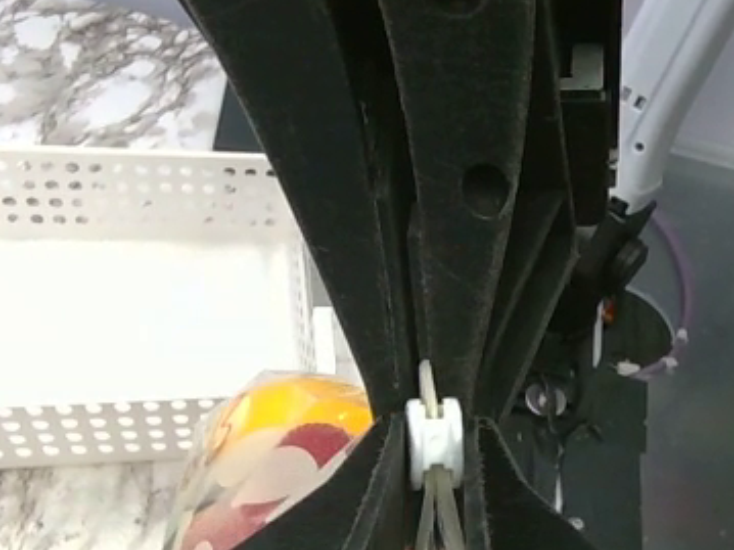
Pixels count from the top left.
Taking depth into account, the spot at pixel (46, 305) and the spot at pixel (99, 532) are 17.9 cm apart.
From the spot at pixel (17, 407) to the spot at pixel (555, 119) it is 38.0 cm.
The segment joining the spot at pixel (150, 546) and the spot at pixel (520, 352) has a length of 37.0 cm.
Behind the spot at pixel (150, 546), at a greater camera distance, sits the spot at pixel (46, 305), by 11.0 cm.
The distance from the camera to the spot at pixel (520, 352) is 17.6 cm.
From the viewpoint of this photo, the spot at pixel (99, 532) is 48.2 cm away.
